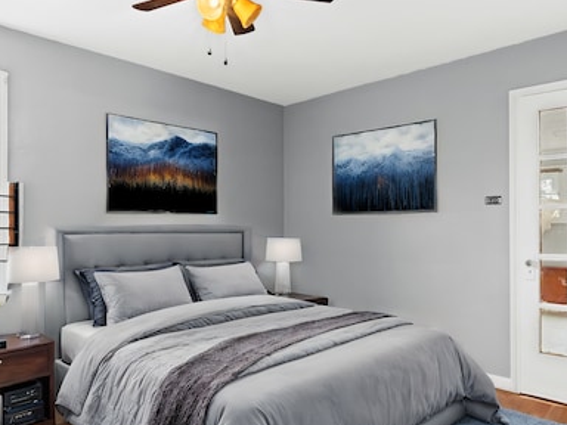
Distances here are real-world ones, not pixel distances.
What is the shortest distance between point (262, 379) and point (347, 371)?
0.44 m

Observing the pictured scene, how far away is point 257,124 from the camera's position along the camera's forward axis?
5015 mm

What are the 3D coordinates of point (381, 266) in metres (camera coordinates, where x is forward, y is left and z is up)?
(4.48, -0.90, -0.51)

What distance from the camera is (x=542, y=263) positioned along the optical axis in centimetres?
365

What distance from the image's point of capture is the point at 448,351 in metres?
2.84

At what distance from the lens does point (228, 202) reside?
15.3 ft

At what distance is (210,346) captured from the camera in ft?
7.92

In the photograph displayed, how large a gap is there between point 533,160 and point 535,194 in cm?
25

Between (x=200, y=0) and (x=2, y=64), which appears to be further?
(x=2, y=64)

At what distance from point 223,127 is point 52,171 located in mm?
1821

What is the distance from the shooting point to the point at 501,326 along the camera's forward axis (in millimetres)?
3802

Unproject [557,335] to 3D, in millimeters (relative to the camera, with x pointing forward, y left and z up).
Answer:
(3567, -1956, -892)

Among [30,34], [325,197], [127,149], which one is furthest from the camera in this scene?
[325,197]

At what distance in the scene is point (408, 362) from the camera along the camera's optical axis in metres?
2.52

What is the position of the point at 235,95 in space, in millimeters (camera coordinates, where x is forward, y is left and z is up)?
(4764, 507, 1205)

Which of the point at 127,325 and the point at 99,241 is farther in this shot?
the point at 99,241

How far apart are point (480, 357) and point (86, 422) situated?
3.03 metres

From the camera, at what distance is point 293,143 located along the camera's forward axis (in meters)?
5.26

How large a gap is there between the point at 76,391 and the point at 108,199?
1.62 m

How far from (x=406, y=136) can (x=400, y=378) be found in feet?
8.27

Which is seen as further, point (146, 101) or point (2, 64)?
point (146, 101)

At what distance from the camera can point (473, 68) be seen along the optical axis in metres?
3.97

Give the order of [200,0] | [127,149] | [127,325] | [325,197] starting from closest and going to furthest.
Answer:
[200,0] → [127,325] → [127,149] → [325,197]
